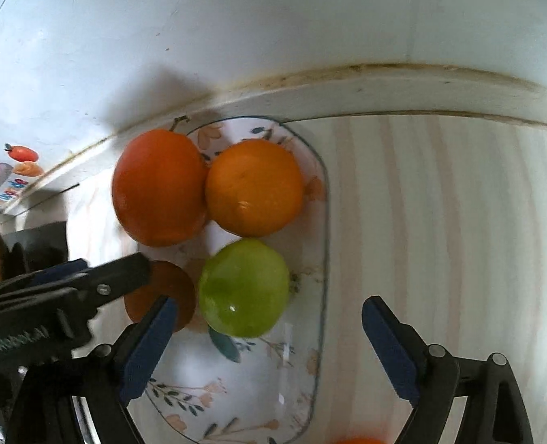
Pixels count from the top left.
Q: Of the wall seen at (270, 35) and the spot at (260, 390), which lies nearer to the camera?
A: wall seen at (270, 35)
Q: Tell me if the spot at (144, 204) is beyond 6 cm from the camera. Write 1 for yes and 0 for no.
A: 1
Q: Between the spot at (144, 171) and the spot at (110, 239), what's closest to the camera?
A: spot at (144, 171)
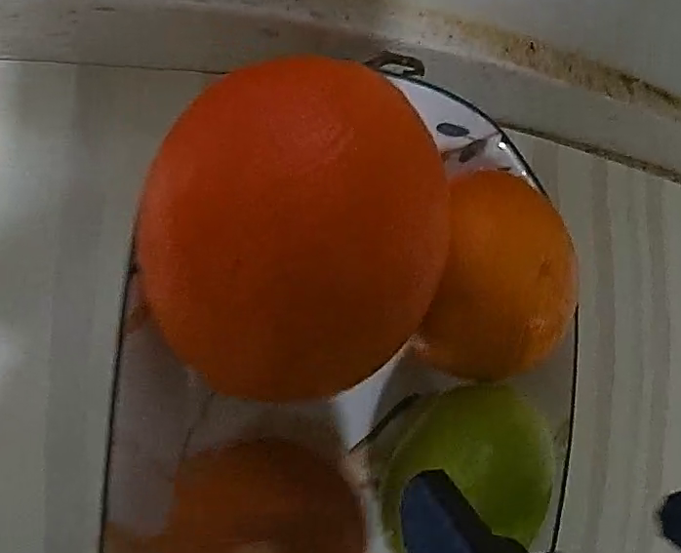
Q: Of the lighter orange seen at (507, 277) and the large deep-orange fruit seen at (293, 228), which lies nearer to the camera?
A: large deep-orange fruit
Q: Tell me if the green apple seen at (483, 462) is beyond 6 cm from the camera. Write 1 for yes and 0 for no.
A: 1
Q: Between the spot at (264, 159) and the spot at (475, 236), what's closest to the camera?
A: spot at (264, 159)
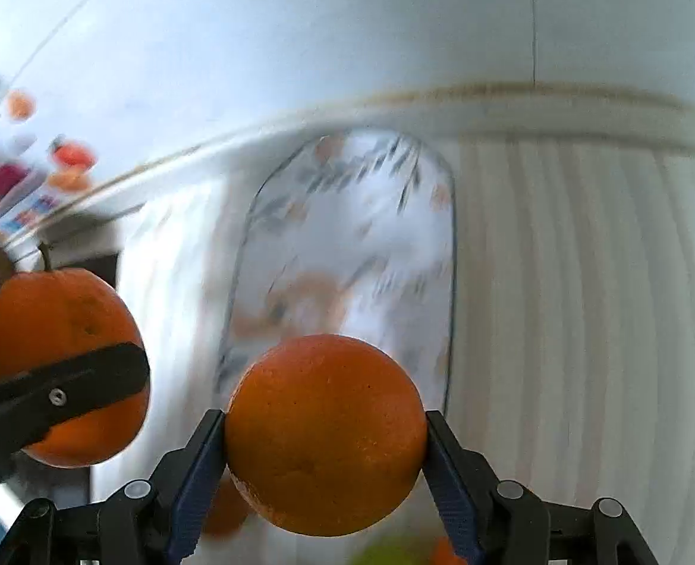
Q: Of the spot at (475, 194) and the spot at (287, 352), which lies nearer to the camera?
A: spot at (287, 352)
Q: Tell me if the spot at (128, 256) is beyond 48 cm from the camera. Write 1 for yes and 0 for no.
A: 0
Q: Between the spot at (296, 439) and the spot at (166, 424), what's closest to the camera?
A: spot at (296, 439)
